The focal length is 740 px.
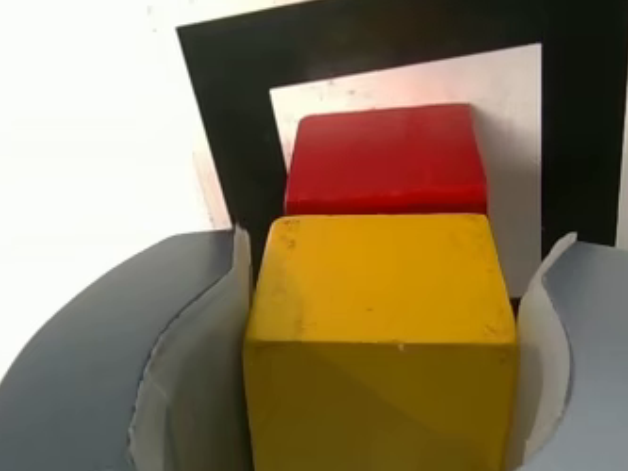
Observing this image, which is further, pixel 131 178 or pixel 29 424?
pixel 131 178

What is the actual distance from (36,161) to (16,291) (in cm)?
4.8

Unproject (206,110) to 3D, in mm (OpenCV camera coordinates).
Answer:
(-26, -30, 182)

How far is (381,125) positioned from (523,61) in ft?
0.11

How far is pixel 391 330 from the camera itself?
10.8cm

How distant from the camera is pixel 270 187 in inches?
7.58

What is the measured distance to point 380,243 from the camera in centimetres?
12.8

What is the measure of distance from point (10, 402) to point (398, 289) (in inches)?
2.38

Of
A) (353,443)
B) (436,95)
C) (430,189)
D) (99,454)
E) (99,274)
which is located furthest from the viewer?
(99,274)

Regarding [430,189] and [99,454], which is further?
[430,189]

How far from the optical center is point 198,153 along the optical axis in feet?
0.62

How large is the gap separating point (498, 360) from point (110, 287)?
5.6 centimetres

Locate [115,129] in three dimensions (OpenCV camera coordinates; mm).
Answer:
(-50, -27, 186)

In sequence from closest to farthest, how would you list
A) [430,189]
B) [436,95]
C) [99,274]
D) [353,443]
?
[353,443]
[430,189]
[436,95]
[99,274]

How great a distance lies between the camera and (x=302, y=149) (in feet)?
0.54

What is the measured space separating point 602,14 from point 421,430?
0.10 m

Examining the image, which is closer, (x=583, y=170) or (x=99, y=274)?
(x=583, y=170)

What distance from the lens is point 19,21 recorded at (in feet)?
0.57

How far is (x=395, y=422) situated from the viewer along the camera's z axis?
111 mm

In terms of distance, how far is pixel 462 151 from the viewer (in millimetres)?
156

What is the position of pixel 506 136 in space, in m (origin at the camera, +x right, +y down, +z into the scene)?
(0.045, -0.023, 0.181)

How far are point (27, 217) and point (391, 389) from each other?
13.4 centimetres

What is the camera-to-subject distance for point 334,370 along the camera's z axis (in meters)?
0.11
